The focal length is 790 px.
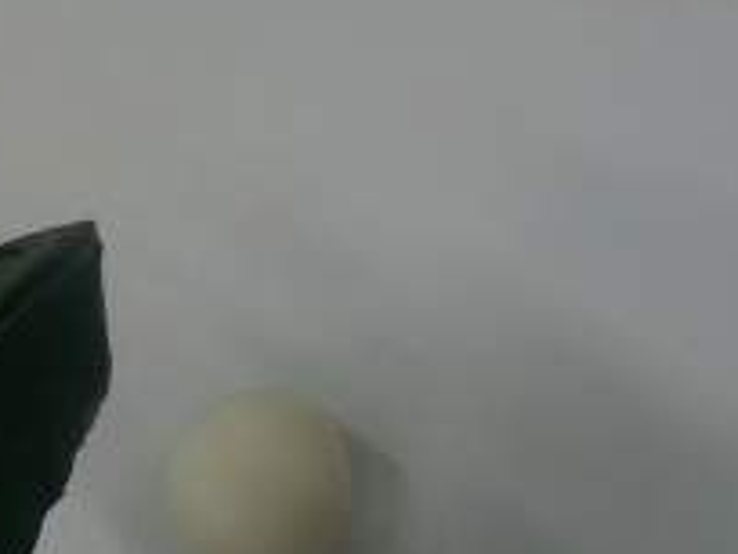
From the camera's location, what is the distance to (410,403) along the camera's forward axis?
0.209 metres

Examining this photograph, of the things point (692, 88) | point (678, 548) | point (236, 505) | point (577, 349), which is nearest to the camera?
point (236, 505)

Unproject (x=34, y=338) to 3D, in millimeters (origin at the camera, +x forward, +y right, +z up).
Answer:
(74, -32, -6)

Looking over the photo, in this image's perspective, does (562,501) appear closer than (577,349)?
Yes

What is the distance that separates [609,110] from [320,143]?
0.320 ft

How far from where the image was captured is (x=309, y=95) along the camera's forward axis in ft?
0.865

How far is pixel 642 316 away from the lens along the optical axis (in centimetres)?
22.2

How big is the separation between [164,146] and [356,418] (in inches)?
4.35

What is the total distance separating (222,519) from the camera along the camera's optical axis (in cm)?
16.1

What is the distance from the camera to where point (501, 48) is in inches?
10.86

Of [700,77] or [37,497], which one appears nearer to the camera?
[37,497]

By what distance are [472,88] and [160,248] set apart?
0.117 metres

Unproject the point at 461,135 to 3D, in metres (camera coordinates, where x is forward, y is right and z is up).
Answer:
(0.255, 0.030, 0.046)

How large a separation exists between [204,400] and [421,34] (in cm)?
15.3

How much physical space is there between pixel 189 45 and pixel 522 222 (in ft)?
0.441

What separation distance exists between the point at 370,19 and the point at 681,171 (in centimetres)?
12.1

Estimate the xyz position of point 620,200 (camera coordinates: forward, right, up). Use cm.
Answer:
(24.2, 7.8, 2.4)

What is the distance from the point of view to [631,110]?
0.261 metres

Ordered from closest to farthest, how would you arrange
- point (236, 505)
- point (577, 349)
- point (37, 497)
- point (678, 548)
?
point (37, 497), point (236, 505), point (678, 548), point (577, 349)

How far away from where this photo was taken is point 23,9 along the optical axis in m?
0.284

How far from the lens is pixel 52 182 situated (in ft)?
0.799

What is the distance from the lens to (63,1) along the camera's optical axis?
0.942 feet

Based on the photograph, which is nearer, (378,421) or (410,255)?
(378,421)
